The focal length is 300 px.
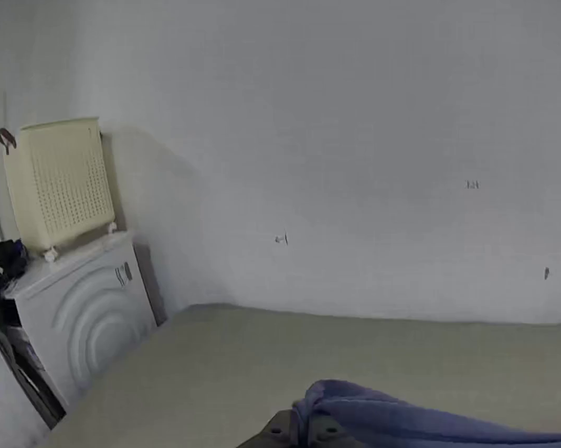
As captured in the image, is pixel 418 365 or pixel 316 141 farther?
pixel 316 141

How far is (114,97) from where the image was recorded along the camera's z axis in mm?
1136

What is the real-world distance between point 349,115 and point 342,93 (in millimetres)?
76

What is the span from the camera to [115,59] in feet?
3.566

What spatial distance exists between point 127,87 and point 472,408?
63.21 inches

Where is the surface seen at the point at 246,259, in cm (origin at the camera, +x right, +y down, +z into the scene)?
(-12.9, 13.2, 111.7)

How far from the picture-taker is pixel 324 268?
3.353ft

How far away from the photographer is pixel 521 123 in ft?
2.326

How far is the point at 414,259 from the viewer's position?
0.913 m

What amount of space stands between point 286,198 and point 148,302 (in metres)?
0.718

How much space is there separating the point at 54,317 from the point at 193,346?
1.537ft

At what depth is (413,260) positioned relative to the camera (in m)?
0.914

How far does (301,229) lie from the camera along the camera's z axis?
3.344 feet

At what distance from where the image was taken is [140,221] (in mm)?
1242

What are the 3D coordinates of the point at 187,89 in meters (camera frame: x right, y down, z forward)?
(-0.346, -0.514, 1.029)

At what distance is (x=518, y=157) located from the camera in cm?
73.5

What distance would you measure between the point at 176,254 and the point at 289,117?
2.360 feet

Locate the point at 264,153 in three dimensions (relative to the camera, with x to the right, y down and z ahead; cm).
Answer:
(-5.6, -24.1, 100.2)

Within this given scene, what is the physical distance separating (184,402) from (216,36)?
3.832 ft

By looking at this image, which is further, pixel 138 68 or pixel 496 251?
pixel 138 68

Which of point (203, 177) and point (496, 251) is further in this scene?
point (203, 177)
